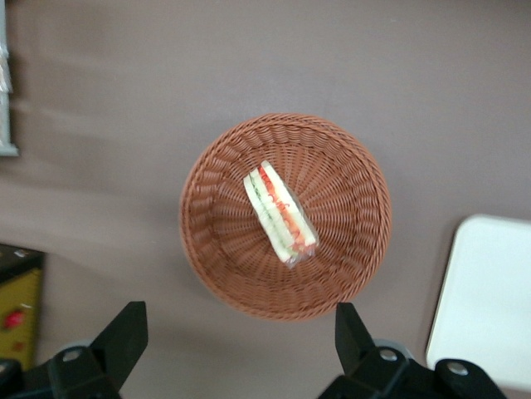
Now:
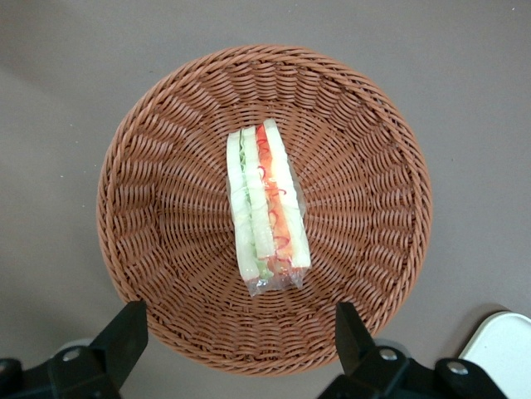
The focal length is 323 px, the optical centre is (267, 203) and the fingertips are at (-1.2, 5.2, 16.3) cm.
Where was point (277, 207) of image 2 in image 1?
[287, 215]
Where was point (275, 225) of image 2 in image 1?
[289, 226]
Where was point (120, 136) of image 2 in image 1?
[186, 189]
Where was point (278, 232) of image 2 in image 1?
[292, 229]
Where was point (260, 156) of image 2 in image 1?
[267, 187]
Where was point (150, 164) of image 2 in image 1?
[205, 200]
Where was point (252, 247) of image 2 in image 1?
[281, 243]
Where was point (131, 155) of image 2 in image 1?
[194, 198]
